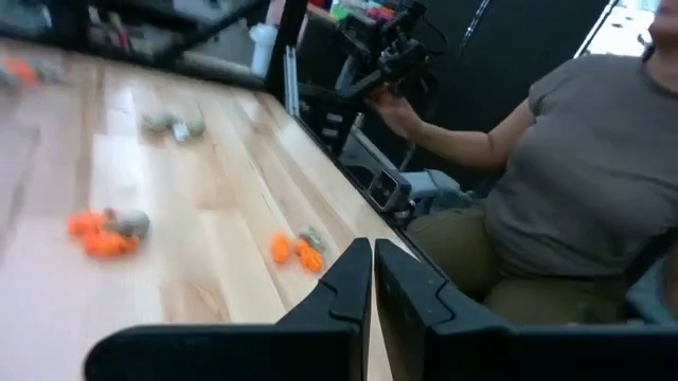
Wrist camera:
> Compute the depth of the spot at pixel column 285, row 159 in camera coordinates. Use cm. Leave out the unit.
50.0
> what is distance of the seated person located at column 551, row 201 to the camera
Use cm. Leave out the unit.
55.9
> How far is the spot at pixel column 426, row 348 from the seated person located at column 551, row 201 in cm? Leave out the unit.
59.7
> Need the farther of the spot at pixel column 600, row 23 and the spot at pixel column 264, row 49 from the camera.
spot at pixel column 600, row 23
> Between the spot at pixel column 1, row 200 and the spot at pixel column 426, row 348, which is further from where the shot was taken?
spot at pixel column 1, row 200
